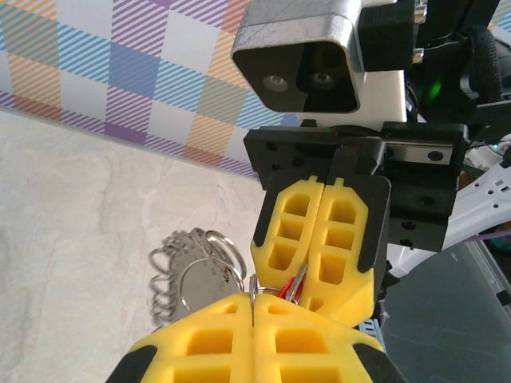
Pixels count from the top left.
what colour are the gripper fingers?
they're yellow.
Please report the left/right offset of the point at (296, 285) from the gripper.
16 mm to the right
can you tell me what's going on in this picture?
two robot grippers meet over a pale surface with small red and metal bits between their fingers, near a shiny metal item with a loopy edge and a checked pattern behind.
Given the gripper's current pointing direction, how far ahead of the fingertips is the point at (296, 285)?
22 mm
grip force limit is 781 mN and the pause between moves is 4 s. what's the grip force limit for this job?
781 mN
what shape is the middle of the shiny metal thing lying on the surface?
it looks round.
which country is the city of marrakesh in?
morocco
